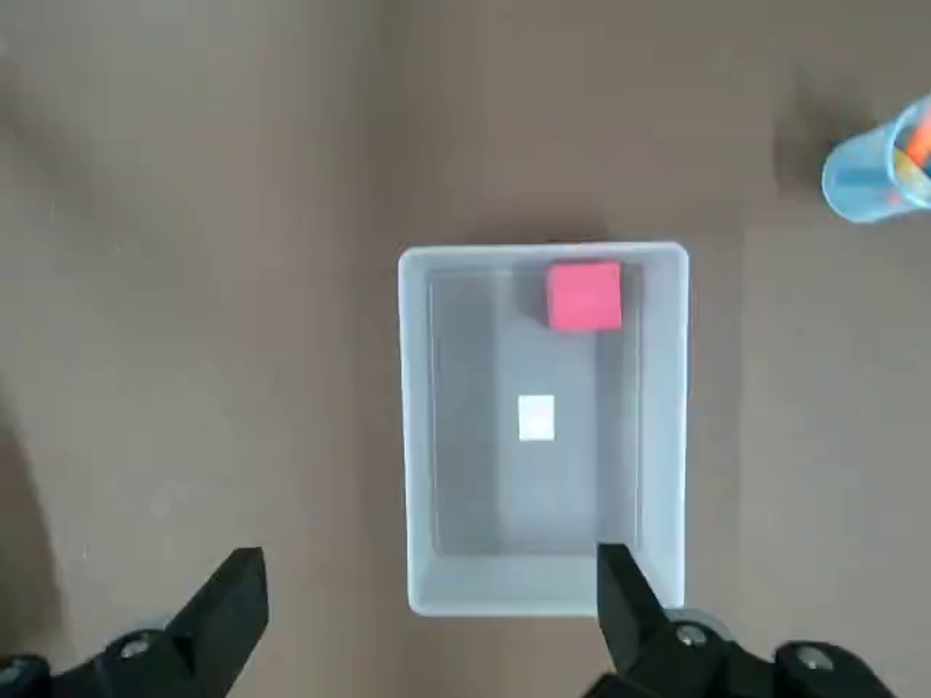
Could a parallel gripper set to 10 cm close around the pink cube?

yes

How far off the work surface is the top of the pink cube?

7 cm

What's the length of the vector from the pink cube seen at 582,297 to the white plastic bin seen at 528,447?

17 cm

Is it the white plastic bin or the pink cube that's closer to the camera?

the pink cube

